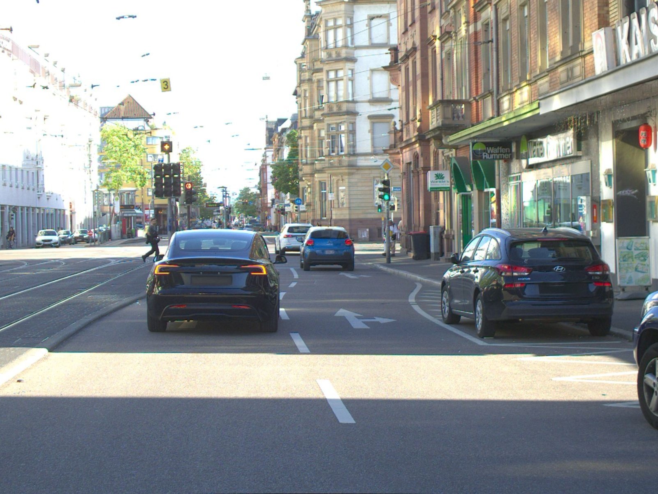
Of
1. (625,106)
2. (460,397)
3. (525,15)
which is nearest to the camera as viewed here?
(460,397)

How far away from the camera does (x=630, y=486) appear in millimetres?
8617

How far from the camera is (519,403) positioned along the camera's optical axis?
1258 cm

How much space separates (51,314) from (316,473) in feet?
49.5

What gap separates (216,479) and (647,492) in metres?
2.57

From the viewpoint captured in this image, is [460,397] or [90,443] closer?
[90,443]

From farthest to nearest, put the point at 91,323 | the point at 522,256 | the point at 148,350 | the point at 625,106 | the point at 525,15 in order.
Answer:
the point at 525,15, the point at 625,106, the point at 91,323, the point at 522,256, the point at 148,350

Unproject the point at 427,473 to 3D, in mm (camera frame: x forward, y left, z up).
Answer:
(8911, -621, -1419)

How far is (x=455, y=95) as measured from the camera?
5194 cm

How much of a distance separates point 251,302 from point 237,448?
8803 mm

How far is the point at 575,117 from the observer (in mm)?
30310

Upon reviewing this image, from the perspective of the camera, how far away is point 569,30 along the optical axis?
107ft

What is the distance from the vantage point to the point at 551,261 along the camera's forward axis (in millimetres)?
18969

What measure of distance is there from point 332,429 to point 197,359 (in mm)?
5443

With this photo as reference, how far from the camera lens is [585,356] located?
55.1ft

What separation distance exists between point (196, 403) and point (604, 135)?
19.2 meters

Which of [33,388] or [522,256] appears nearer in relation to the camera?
[33,388]

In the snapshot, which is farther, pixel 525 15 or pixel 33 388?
pixel 525 15

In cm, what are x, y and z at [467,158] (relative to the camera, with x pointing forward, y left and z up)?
(4615, -453, 287)

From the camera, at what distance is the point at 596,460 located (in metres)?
9.54

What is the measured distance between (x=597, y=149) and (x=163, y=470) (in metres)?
22.7

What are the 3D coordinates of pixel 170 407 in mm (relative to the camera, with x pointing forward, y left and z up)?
(11865, 1336, -1347)

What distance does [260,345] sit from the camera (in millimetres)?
18018
